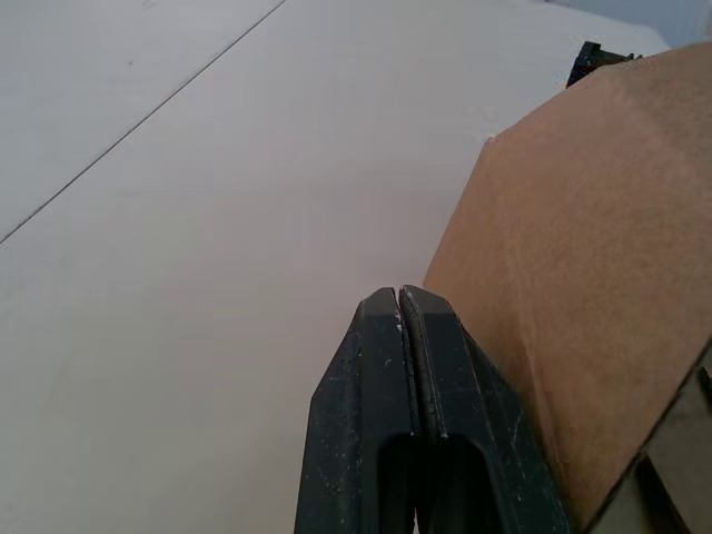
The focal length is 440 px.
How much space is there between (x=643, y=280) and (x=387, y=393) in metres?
0.041

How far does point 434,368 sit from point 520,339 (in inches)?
0.90

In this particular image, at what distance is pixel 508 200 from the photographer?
107 mm

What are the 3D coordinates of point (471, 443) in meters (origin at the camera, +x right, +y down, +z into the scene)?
(0.015, 0.023, 0.055)

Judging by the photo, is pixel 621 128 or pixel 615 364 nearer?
pixel 615 364

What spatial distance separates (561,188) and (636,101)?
0.022 m

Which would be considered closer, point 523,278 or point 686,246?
point 686,246

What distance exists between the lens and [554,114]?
4.37 inches

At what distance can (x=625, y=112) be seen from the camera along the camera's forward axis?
0.088 meters

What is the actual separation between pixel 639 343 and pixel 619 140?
0.044 meters

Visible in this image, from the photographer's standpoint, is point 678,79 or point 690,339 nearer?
point 690,339

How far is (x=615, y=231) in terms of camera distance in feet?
0.235

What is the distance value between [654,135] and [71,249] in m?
0.225

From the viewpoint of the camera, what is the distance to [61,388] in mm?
158

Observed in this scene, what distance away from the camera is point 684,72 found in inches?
3.41

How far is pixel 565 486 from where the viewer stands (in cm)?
6.0

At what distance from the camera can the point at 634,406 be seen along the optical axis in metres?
0.057

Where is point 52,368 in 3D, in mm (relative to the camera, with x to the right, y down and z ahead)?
(-114, 40, 163)

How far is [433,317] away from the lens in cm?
7.6

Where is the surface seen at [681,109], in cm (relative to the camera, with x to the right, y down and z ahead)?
(6.0, -2.9, 8.0)

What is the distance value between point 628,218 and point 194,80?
12.20 inches
